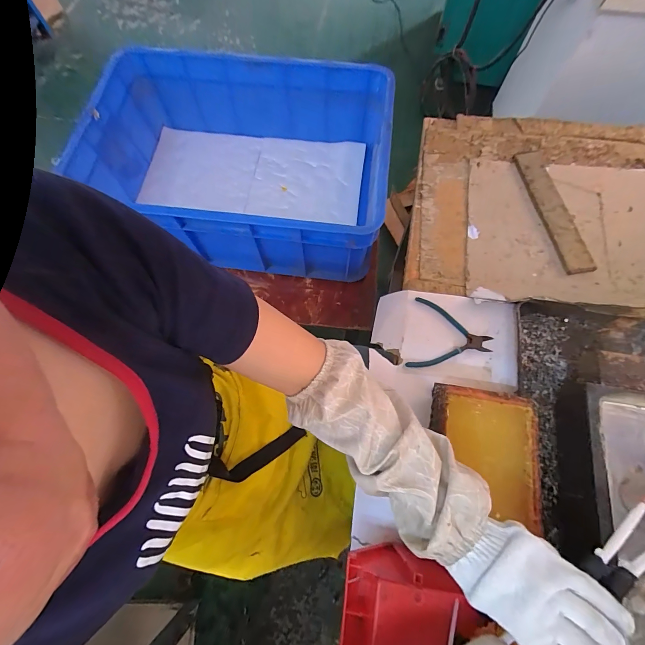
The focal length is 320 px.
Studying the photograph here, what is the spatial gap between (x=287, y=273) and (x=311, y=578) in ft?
3.462

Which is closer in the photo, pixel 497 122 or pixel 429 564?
pixel 429 564

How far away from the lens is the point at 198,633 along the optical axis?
1002mm

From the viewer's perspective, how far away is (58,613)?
0.199m

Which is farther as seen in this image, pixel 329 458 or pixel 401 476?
pixel 329 458

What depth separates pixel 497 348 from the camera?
1.805 feet

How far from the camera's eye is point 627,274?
2.018 ft

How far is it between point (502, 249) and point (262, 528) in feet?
2.146

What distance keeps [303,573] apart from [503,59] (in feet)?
7.103

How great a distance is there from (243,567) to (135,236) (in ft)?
1.698

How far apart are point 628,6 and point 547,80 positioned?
392mm

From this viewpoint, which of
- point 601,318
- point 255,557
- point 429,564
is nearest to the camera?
point 429,564

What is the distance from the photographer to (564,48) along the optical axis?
1120mm

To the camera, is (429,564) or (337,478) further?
(337,478)

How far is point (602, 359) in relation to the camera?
1.549 feet

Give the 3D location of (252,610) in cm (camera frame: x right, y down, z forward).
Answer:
(-22.8, 93.4, 104.8)

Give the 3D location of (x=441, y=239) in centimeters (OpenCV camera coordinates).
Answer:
(24.2, -16.9, 65.6)

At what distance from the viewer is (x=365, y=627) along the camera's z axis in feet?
1.204

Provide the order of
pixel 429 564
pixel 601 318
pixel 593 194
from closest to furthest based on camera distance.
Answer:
pixel 429 564 < pixel 601 318 < pixel 593 194

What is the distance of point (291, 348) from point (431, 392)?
319 millimetres

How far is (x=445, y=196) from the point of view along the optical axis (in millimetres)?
687

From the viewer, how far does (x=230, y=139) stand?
86.9 centimetres

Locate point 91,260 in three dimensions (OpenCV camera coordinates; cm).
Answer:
(-13.5, -3.6, 18.9)
